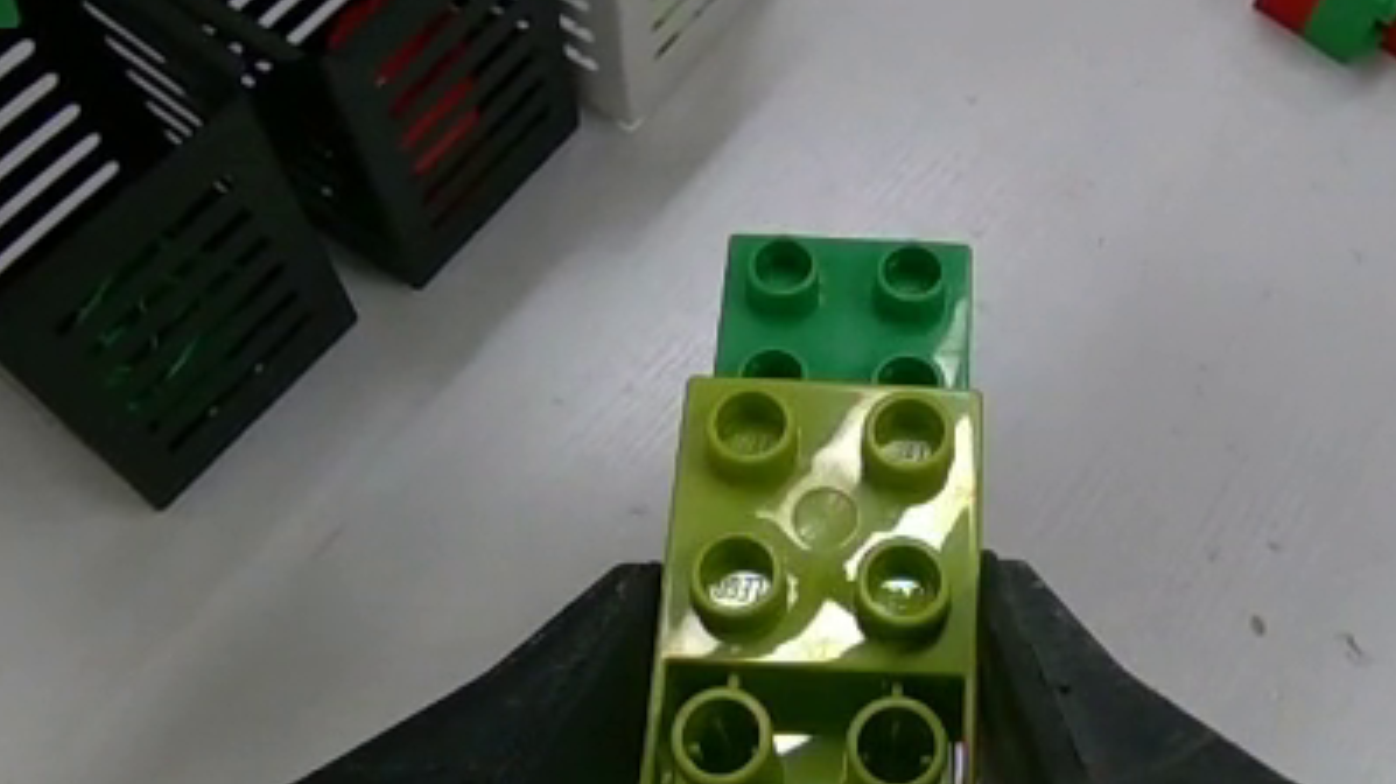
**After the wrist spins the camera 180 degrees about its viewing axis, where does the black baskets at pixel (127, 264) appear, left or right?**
right

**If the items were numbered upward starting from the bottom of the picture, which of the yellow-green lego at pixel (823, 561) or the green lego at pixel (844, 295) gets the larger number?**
the green lego

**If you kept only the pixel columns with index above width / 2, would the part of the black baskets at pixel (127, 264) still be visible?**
no

